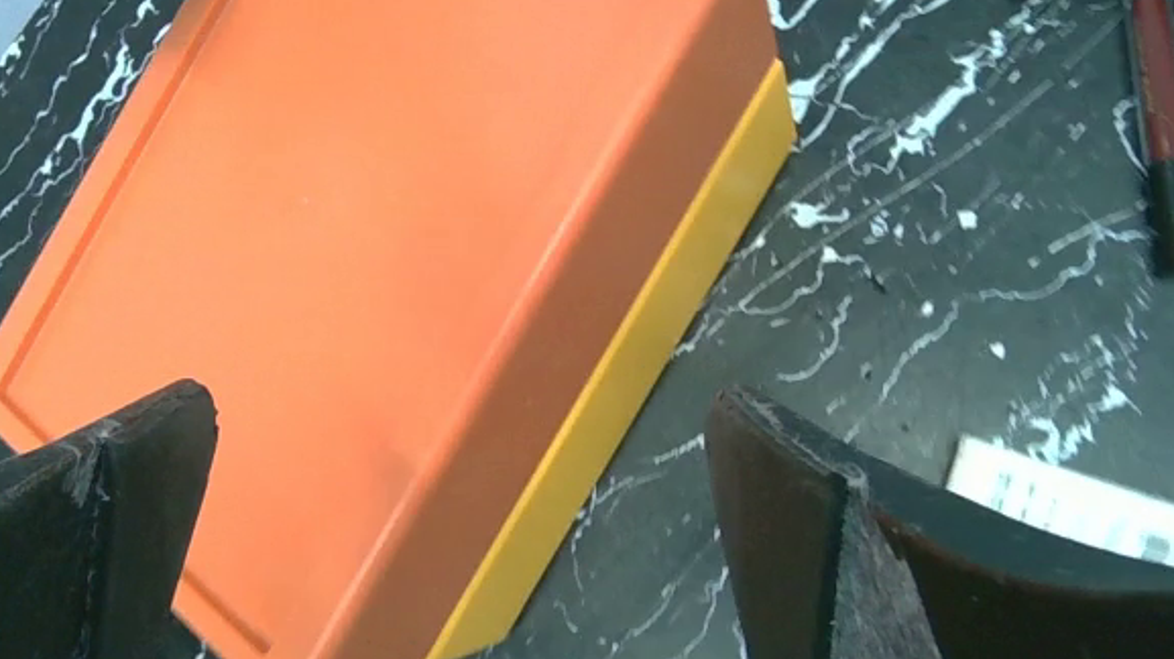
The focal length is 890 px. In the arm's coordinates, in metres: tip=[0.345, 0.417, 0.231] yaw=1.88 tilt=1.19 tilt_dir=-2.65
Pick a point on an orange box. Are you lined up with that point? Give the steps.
Orange box: at (436, 165)
Spot straight below the gripper: (702, 478)
Error right in the image ≈ -0.037 m
Error up in the image ≈ 0.075 m
Image right, in the arm's axes = (cos(yaw), sin(yaw)) = (cos(1.88), sin(1.88)) = (-0.304, 0.953)
Image up, in the arm's axes = (-sin(yaw), cos(yaw)) = (-0.953, -0.304)
Move = error right × image right + error up × image up = -0.037 × (-0.304, 0.953) + 0.075 × (-0.953, -0.304) = (-0.060, -0.058) m
New position = tip + move = (0.345, 0.417) + (-0.060, -0.058) = (0.285, 0.359) m
Length of the move = √((-0.060)² + (-0.058)²) = 0.083 m
Lined up (within 0.02 m)? 0.083 ≥ 0.02, so no
